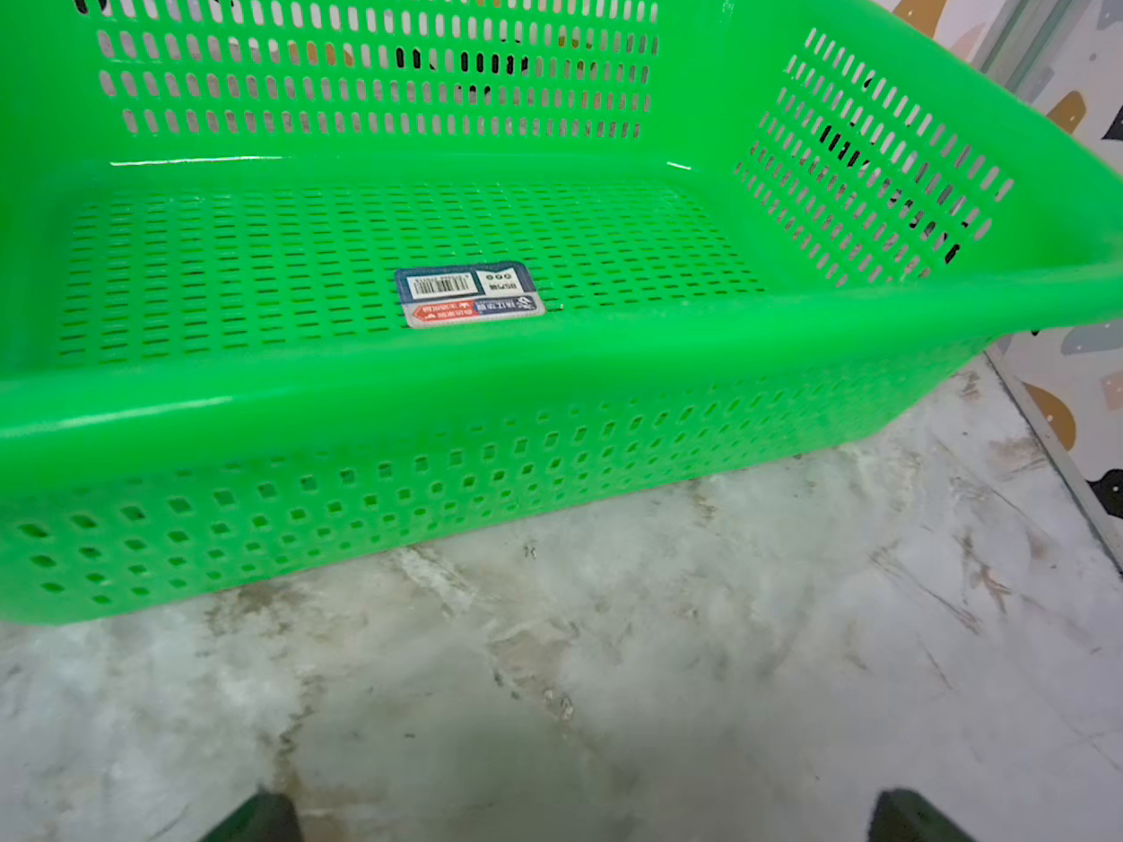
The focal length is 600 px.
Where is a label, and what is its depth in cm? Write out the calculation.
Pixel: (460, 292)
Endpoints: (400, 300), (533, 285)
Size in the image = sqrt((533 - 400)^2 + (300 - 285)^2) = 134 px
True size ≈ 5.4 cm
Depth = focal length * true size / size in the image = 600 * 5.4 / 134 = 24.2 cm
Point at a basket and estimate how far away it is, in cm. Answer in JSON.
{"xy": [108, 177], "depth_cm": 24.8}
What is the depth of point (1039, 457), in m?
0.262
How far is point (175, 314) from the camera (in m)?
0.212
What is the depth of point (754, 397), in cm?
16.1
